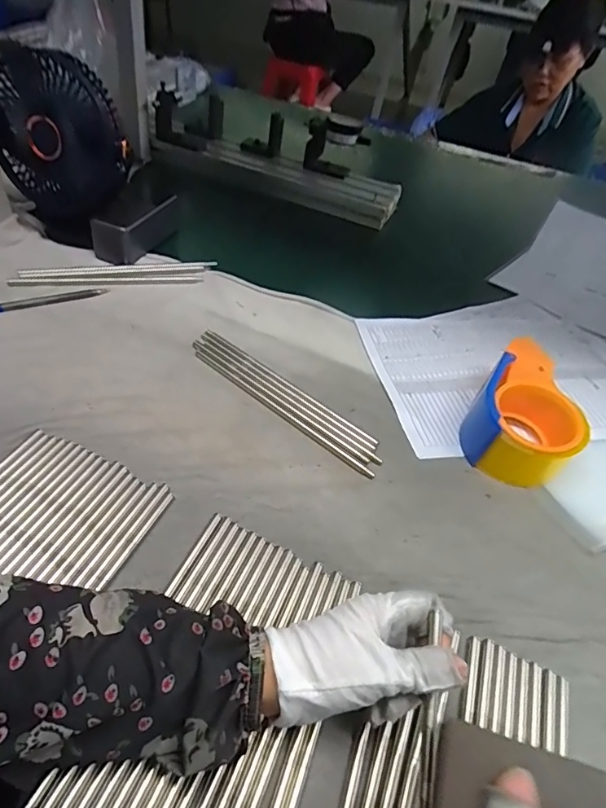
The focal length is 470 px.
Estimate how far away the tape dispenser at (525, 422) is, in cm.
44.5
